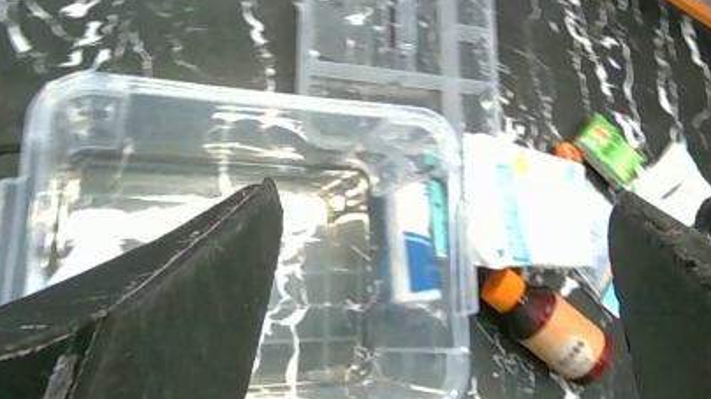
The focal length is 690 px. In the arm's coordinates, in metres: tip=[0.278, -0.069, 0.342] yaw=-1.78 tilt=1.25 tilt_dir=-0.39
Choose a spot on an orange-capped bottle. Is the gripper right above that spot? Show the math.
Orange-capped bottle: at (541, 319)
Going straight down, the gripper lands at: (197, 293)
Error right in the picture ≈ 0.223 m
Error up in the picture ≈ -0.010 m
Picture right, in the arm's axes = (cos(yaw), sin(yaw)) = (cos(-1.78), sin(-1.78)) = (-0.208, -0.978)
Picture up, in the arm's axes = (-sin(yaw), cos(yaw)) = (0.978, -0.208)
Move = error right * picture right + error up * picture up = 0.223 * (-0.208, -0.978) + (-0.010) * (0.978, -0.208) = (-0.056, -0.216) m
Goal = tip + move = (0.278, -0.069) + (-0.056, -0.216) = (0.222, -0.285) m
Length of the move = sqrt((-0.056)^2 + (-0.216)^2) = 0.223 m
Lined up (within 0.02 m)? 0.223 >= 0.02, so no
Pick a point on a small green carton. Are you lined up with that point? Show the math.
Small green carton: at (599, 141)
Going straight down, the gripper lands at: (197, 293)
Error right in the picture ≈ 0.300 m
Error up in the picture ≈ 0.134 m
Picture right, in the arm's axes = (cos(yaw), sin(yaw)) = (cos(-1.78), sin(-1.78)) = (-0.208, -0.978)
Picture up, in the arm's axes = (-sin(yaw), cos(yaw)) = (0.978, -0.208)
Move = error right * picture right + error up * picture up = 0.300 * (-0.208, -0.978) + 0.134 * (0.978, -0.208) = (0.069, -0.321) m
Goal = tip + move = (0.278, -0.069) + (0.069, -0.321) = (0.347, -0.390) m
Length of the move = sqrt(0.069^2 + (-0.321)^2) = 0.328 m
Lined up (within 0.02 m)? 0.328 >= 0.02, so no
